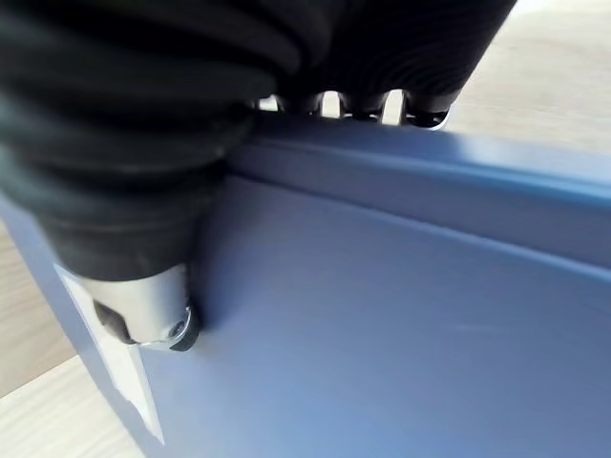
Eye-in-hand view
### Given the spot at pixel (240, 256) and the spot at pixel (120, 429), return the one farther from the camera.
The spot at pixel (120, 429)

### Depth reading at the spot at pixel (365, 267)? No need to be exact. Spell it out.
Seven centimetres

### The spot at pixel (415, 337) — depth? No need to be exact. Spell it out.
Seven centimetres

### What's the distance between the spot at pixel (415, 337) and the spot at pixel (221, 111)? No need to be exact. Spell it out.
Six centimetres

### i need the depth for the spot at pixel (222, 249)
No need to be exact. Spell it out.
Nine centimetres

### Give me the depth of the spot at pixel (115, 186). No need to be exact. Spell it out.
Six centimetres

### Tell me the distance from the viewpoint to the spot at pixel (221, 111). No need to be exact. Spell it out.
Six centimetres

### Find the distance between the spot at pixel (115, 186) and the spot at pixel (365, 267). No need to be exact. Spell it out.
Six centimetres

